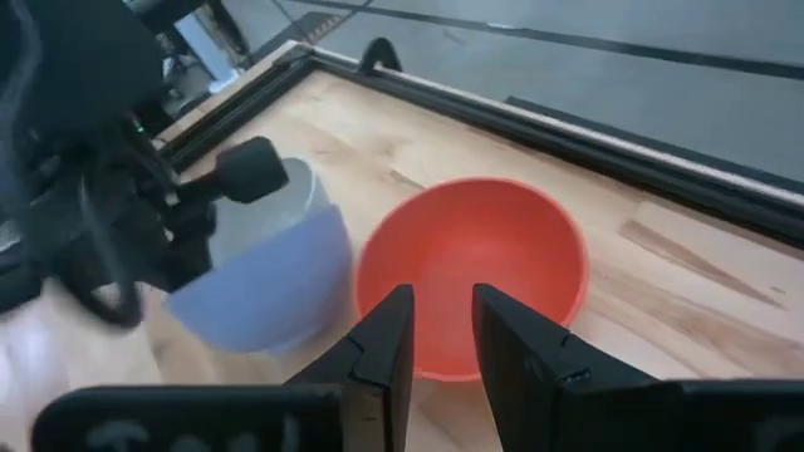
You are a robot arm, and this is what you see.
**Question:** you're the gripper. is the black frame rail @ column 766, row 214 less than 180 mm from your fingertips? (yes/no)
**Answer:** No

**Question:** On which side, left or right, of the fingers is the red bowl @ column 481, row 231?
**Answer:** right

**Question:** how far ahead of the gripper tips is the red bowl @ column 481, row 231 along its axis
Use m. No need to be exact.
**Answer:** 0.21

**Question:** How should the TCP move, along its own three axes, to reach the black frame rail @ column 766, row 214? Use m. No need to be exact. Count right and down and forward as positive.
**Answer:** [0.23, 0.03, 0.16]

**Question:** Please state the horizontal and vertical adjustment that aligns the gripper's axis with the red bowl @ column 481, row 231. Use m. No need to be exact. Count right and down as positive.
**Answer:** [0.05, 0.06]

